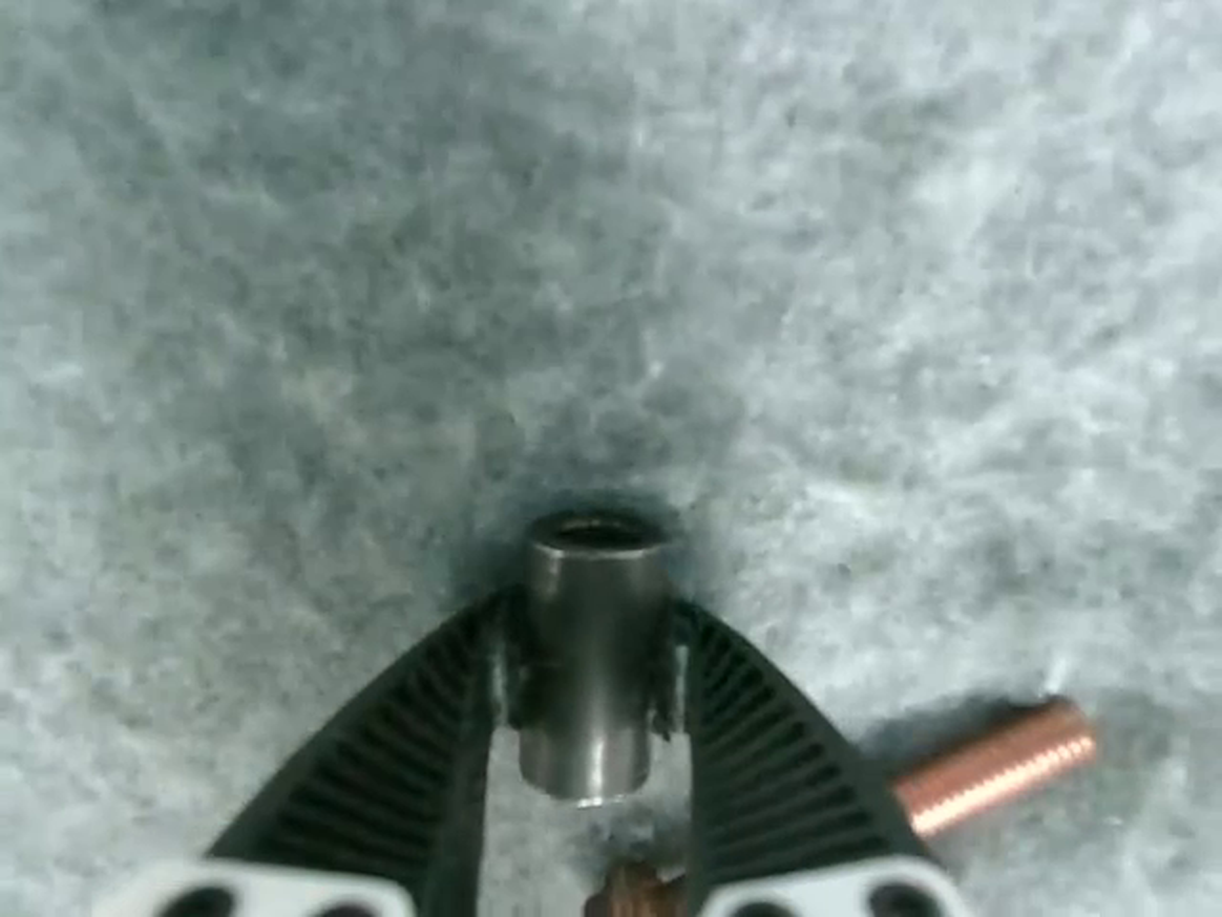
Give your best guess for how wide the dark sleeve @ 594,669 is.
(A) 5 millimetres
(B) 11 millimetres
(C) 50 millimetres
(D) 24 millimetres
D
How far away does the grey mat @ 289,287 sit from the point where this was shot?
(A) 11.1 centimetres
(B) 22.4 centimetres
A
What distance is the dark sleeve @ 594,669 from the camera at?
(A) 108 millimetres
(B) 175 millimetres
A
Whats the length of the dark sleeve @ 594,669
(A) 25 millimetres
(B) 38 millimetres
B
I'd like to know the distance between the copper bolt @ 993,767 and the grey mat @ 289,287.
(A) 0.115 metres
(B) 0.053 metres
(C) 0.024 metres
A
